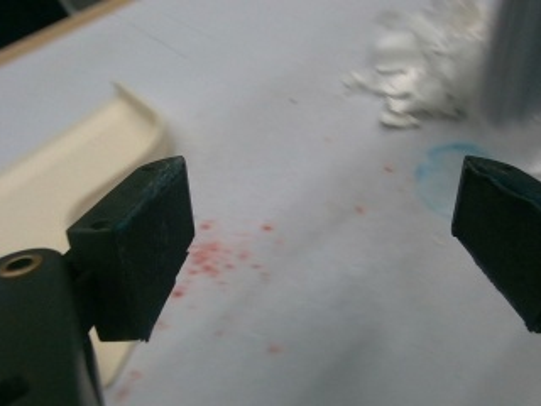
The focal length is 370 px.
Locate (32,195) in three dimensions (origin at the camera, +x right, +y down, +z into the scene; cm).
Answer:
(-14.4, -0.5, 23.6)

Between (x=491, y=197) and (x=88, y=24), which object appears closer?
(x=491, y=197)

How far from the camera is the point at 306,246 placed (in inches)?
6.70

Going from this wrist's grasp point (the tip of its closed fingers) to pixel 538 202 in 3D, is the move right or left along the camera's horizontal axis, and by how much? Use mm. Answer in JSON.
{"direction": "right", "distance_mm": 40}

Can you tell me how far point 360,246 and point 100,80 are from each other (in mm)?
260

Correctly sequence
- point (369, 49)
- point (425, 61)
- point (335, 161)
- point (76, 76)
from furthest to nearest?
point (76, 76)
point (369, 49)
point (425, 61)
point (335, 161)

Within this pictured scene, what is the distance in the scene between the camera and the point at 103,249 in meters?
0.073

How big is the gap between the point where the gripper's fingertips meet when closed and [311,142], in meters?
0.108

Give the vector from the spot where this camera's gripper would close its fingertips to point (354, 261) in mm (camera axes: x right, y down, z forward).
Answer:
(22, 30, 53)

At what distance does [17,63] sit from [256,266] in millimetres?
339

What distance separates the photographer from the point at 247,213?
190mm

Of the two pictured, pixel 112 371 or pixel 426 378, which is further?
pixel 112 371

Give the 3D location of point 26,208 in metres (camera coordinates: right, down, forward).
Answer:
(-0.144, 0.004, 0.230)

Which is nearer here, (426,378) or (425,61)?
(426,378)

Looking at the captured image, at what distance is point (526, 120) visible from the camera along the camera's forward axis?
0.602 ft

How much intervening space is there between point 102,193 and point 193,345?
9.8 cm

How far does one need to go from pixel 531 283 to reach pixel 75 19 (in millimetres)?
505

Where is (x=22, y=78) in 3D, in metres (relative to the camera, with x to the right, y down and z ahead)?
(-0.216, -0.109, 0.342)

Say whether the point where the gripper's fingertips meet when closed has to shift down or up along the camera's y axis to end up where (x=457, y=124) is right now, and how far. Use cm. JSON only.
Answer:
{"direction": "up", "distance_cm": 3.9}

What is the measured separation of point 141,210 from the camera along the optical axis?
3.19 inches

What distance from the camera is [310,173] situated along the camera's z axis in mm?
197

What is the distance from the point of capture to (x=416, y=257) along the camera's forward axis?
154 mm

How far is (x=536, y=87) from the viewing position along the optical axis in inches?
7.18

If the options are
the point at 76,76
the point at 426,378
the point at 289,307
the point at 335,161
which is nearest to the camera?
the point at 426,378

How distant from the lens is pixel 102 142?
0.253 meters

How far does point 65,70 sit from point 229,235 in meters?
0.255

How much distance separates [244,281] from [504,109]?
166 mm
